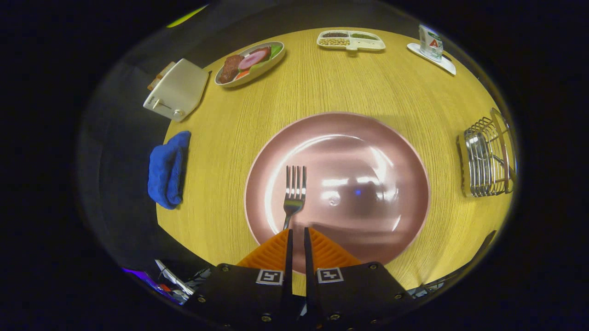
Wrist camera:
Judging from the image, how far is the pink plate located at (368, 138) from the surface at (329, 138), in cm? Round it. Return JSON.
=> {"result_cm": 4}
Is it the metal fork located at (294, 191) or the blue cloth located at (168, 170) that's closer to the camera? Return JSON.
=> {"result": "metal fork"}
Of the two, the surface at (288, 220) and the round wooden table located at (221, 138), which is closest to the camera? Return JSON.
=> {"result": "surface at (288, 220)"}
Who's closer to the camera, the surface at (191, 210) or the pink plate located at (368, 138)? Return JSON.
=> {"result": "pink plate located at (368, 138)"}
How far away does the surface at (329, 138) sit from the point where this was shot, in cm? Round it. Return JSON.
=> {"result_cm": 16}
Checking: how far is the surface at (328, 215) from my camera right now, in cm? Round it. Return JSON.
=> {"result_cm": 15}
